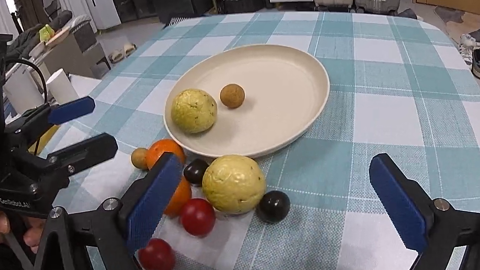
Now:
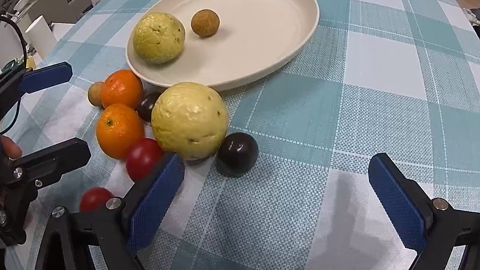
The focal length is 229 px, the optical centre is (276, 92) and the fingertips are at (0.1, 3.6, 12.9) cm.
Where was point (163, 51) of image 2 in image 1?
[200, 124]
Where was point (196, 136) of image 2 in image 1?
[244, 197]
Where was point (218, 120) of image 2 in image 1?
[259, 184]
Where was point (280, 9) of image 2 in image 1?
[295, 78]
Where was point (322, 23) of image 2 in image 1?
[332, 89]
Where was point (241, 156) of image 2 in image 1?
[277, 208]
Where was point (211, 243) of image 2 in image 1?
out of view
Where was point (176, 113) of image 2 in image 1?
[227, 181]
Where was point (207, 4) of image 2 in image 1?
[230, 75]
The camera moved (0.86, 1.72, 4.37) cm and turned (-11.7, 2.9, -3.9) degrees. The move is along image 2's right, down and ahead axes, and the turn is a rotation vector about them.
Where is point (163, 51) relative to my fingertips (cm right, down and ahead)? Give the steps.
Match in image 1: (200, 124)
Lens distortion: too large to triangulate
Depth ~ 18.7 cm
Right of the camera ~ -10.3 cm
Down from the camera ~ -3.8 cm
Offset = (right, down, depth) - fingertips = (-10.3, -3.8, 18.7) - (0.1, 3.6, 12.9) = (-10.4, -7.4, 5.8) cm
Would closing now pinch that exact spot? no
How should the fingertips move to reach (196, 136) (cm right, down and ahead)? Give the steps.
Match in image 1: (244, 197)
Lens distortion: small
Without the rotation = (244, 197) rotated by (11.7, -2.9, 3.9) degrees = (229, 143)
Disparity in x = 229 - 196 = 33 px
Pixels from centre = 229 - 276 = -47 px
Depth = (focal length * move right - pixels from centre * move ahead) / disparity = (229 * 0.86 - (-47) * 4.37) / 33 = (196.94 - (-205.39)) / 33 = 402.33 / 33 = 12.2 cm
Right of the camera ~ -4.5 cm
Down from the camera ~ 2.5 cm
Offset = (right, down, depth) - fingertips = (-4.5, 2.5, 12.2) - (0.1, 3.6, 12.9) = (-4.6, -1.1, -0.7) cm
Would closing now pinch that exact spot? maybe
